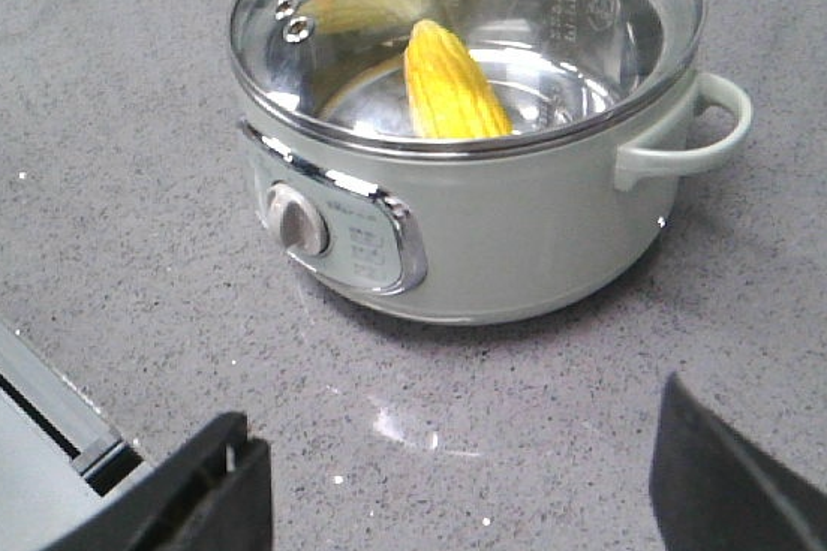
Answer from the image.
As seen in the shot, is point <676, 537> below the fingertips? yes
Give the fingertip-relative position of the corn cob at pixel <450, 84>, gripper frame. left 0.001 m, up 0.017 m, forward 0.327 m
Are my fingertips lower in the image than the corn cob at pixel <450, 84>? yes
